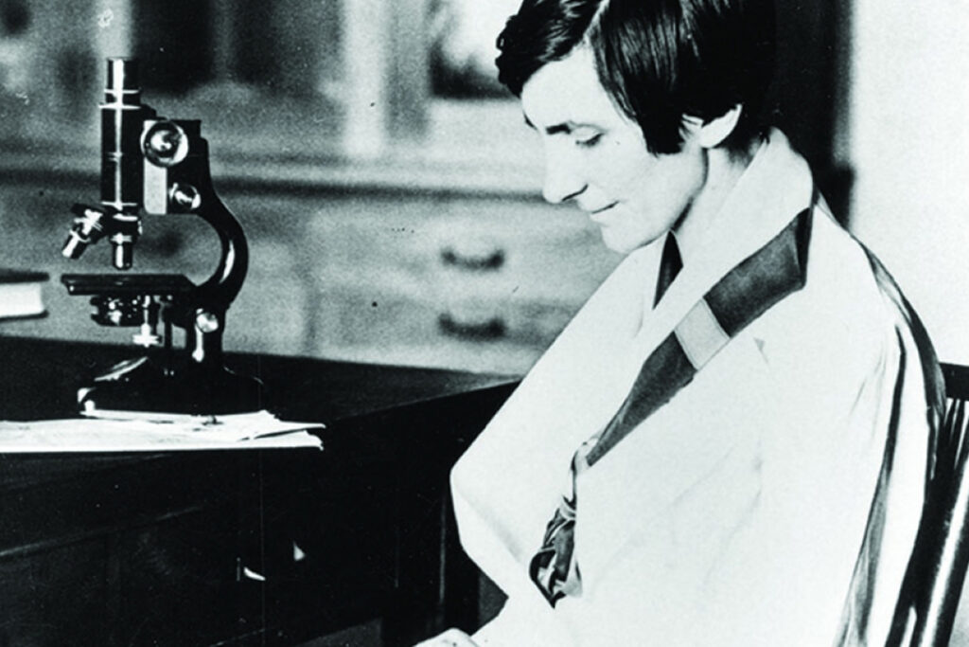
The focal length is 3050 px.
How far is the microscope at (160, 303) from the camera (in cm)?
296.8
